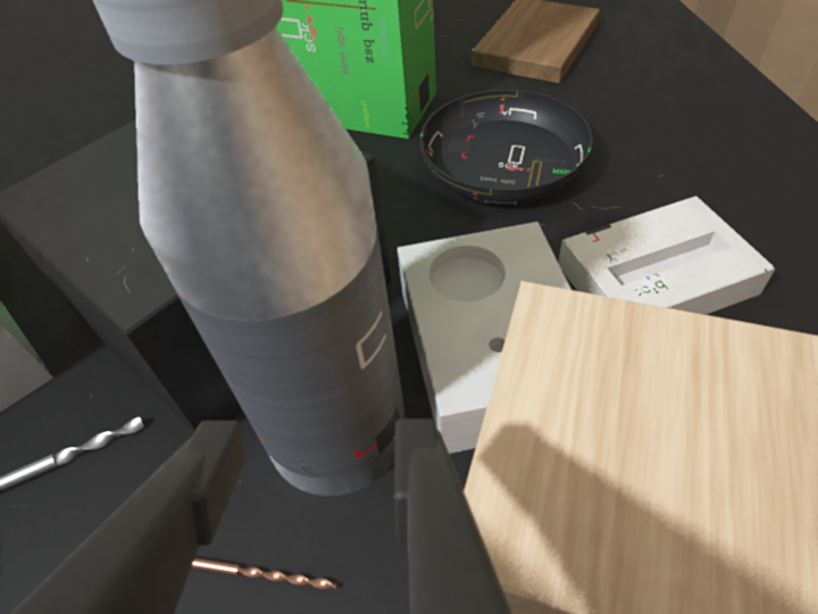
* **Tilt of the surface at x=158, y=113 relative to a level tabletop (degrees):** 69
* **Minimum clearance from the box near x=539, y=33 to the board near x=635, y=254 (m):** 0.132
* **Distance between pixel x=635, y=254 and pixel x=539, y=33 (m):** 0.203
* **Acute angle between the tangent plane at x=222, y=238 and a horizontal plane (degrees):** 69
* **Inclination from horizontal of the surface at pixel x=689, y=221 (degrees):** 0
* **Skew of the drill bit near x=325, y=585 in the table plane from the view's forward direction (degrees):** 76
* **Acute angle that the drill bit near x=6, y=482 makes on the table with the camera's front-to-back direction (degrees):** 68
